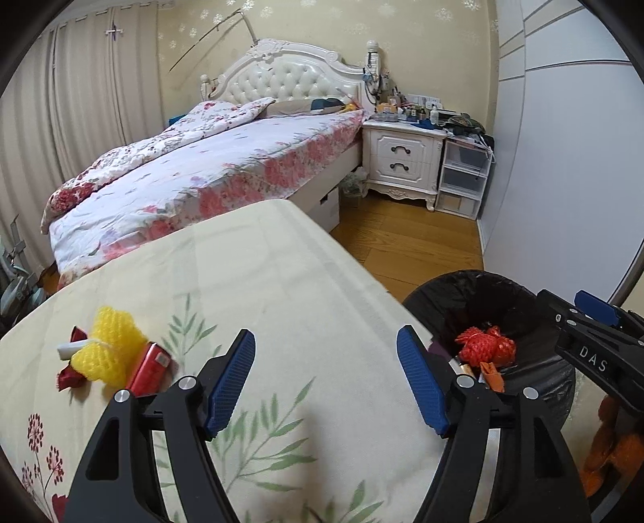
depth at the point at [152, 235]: 431 mm
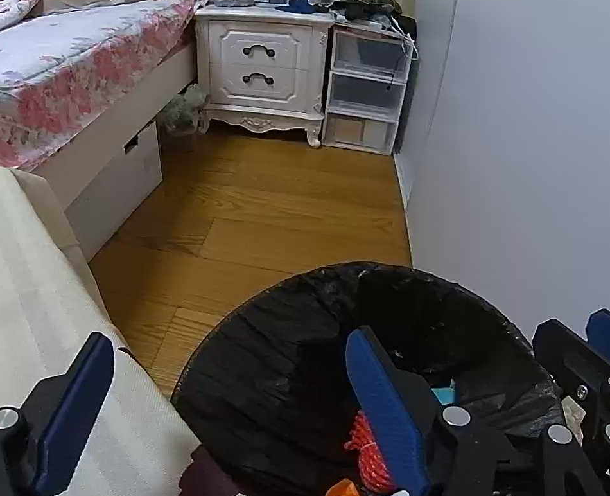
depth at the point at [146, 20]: 1000 mm
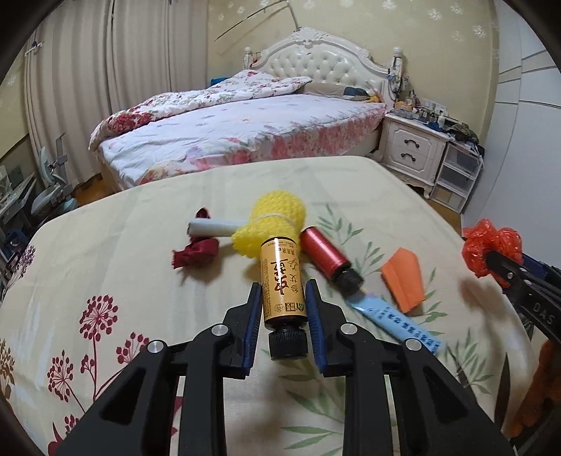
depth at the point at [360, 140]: 1099 mm
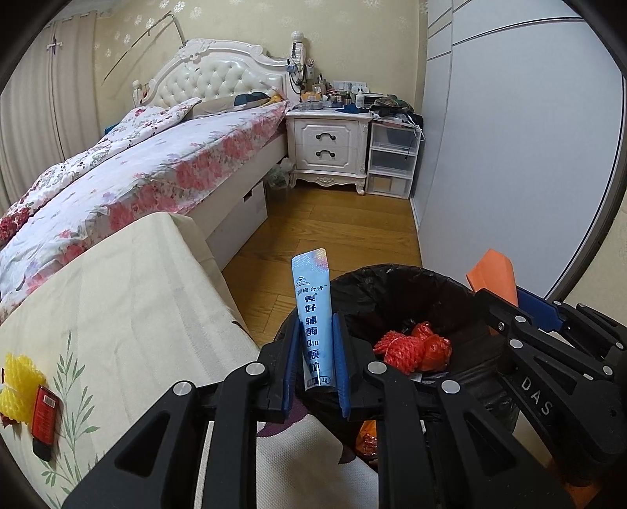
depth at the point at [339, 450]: 98 mm
